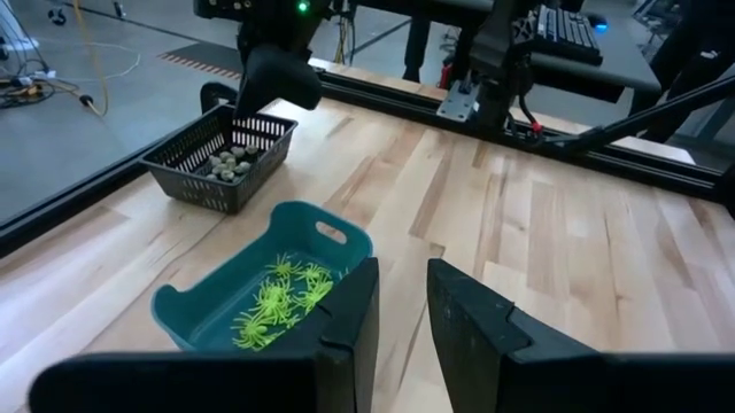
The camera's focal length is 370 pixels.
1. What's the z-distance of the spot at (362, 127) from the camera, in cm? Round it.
From the viewpoint of this photo, the spot at (362, 127) is 59 cm away.
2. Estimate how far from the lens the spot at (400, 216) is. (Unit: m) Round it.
In camera coordinates, the spot at (400, 216) has a depth of 0.43 m.
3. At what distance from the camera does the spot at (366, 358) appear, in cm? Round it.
From where the picture was taken, the spot at (366, 358) is about 7 cm away.
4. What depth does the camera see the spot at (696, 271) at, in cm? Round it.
The spot at (696, 271) lies at roughly 42 cm from the camera.
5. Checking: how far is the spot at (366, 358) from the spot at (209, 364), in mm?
The distance of the spot at (366, 358) from the spot at (209, 364) is about 36 mm.
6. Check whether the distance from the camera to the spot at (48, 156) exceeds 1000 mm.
Yes
